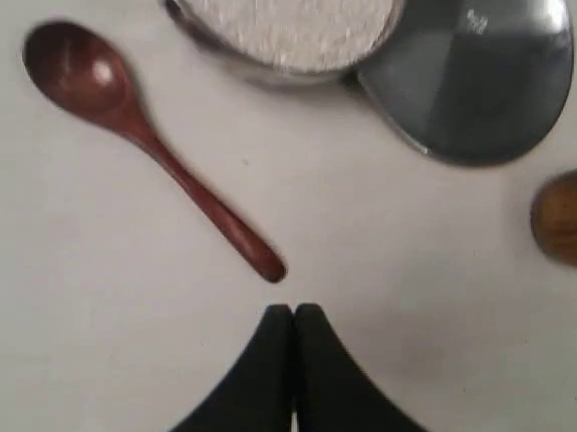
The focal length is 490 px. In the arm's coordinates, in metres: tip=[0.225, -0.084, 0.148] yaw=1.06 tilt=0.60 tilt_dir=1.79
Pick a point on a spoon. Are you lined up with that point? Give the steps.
Spoon: pixel (571, 208)
Going straight down, the gripper lands at: (157, 279)
Offset right in the image ≈ 0.261 m
Offset up in the image ≈ 0.040 m
Image right, in the arm's axes = (cos(yaw), sin(yaw)) = (cos(1.06), sin(1.06)) = (0.489, 0.872)
Image up, in the arm's axes = (-sin(yaw), cos(yaw)) = (-0.872, 0.489)
Move = offset right * image right + offset up * image up = 0.261 * (0.489, 0.872) + 0.040 * (-0.872, 0.489) = (0.093, 0.247) m
Goal = tip + move = (0.225, -0.084) + (0.093, 0.247) = (0.318, 0.163) m
Length of the move = sqrt(0.093^2 + 0.247^2) = 0.264 m
Lined up (within 0.02 m)? 0.264 >= 0.02, so no
